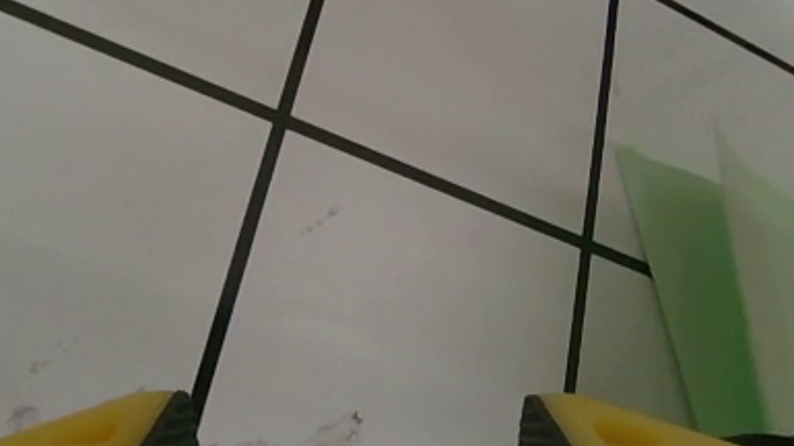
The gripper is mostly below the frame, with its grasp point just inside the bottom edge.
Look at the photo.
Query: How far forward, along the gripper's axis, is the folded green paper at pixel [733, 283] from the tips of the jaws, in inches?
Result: 5.7 inches
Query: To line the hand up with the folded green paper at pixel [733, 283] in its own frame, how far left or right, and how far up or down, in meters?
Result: Right 0.122 meters and down 0.087 meters
